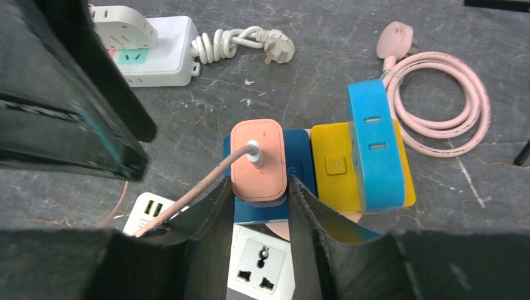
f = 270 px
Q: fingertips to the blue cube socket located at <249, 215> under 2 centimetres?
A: No
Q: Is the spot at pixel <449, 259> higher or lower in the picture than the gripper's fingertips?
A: Lower
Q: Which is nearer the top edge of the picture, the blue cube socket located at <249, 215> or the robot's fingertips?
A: The robot's fingertips
